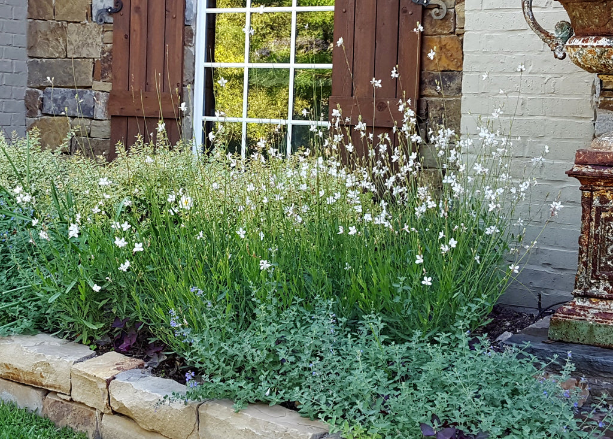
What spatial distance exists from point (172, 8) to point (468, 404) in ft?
13.7

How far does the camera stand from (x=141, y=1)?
5367mm

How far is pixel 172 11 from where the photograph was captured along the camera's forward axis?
5.27m

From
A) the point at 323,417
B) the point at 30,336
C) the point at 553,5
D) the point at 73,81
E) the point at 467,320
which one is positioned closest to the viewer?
the point at 323,417

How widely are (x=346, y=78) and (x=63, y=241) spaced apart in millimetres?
2351

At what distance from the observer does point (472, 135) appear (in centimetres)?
406

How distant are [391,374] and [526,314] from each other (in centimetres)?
163

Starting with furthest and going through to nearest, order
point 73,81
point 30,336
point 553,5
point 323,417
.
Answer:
1. point 73,81
2. point 553,5
3. point 30,336
4. point 323,417

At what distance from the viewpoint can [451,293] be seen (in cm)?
270

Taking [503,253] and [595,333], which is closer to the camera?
[595,333]

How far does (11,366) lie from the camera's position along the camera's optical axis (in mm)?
2934

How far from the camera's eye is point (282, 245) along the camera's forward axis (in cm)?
295

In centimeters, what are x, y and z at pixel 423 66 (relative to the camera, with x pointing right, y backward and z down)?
(76, -443, -100)

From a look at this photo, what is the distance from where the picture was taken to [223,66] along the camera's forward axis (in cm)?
535

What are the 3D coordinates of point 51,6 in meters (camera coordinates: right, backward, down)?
(-2.17, -5.81, -1.81)

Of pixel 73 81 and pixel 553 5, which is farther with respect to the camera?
pixel 73 81

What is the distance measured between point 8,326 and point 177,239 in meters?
0.86

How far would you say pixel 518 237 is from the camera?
3.32 meters

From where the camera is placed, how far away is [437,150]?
13.9 ft

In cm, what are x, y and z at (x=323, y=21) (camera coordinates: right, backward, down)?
(12, -498, -144)

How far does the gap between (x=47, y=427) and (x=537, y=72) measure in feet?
10.1

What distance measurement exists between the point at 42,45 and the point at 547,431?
5368 millimetres

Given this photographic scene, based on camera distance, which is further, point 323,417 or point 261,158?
point 261,158
